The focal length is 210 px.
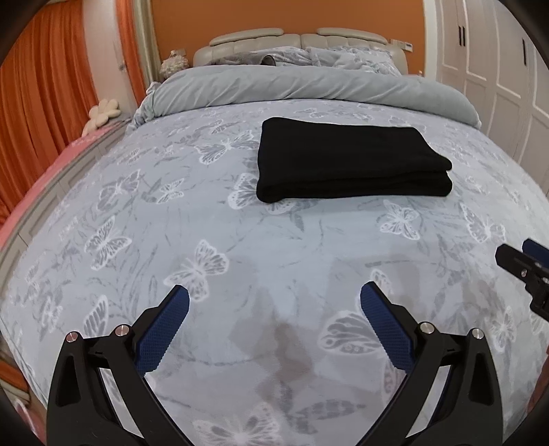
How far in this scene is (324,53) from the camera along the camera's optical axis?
0.945 metres

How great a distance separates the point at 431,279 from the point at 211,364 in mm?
234

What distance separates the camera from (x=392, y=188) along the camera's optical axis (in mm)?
268

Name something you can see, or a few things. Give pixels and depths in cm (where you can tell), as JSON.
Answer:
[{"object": "butterfly-print bedspread", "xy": [240, 240], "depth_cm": 24.7}, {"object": "flower-shaped cushion", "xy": [102, 112]}, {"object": "rolled grey duvet", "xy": [308, 89], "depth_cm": 73.4}, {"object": "padded headboard", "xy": [274, 39]}]

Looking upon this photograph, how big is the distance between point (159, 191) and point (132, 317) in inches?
9.41

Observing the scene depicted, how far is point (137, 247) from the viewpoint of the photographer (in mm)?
251

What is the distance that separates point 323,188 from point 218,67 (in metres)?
1.063

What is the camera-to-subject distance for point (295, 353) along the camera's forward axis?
15.0cm

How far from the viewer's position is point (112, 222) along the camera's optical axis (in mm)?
299

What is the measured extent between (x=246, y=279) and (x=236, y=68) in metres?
1.061

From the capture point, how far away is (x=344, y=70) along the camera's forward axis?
0.713 m

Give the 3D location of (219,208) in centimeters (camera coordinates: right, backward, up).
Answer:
(-7.6, -29.3, 2.1)

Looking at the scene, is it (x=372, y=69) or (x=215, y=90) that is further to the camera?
(x=372, y=69)

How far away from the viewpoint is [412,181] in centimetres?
25.5

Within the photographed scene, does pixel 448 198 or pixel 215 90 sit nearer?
pixel 448 198

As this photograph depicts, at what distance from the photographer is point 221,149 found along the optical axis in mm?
444

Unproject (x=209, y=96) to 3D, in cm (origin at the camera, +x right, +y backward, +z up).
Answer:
(-28.7, -80.3, 57.3)
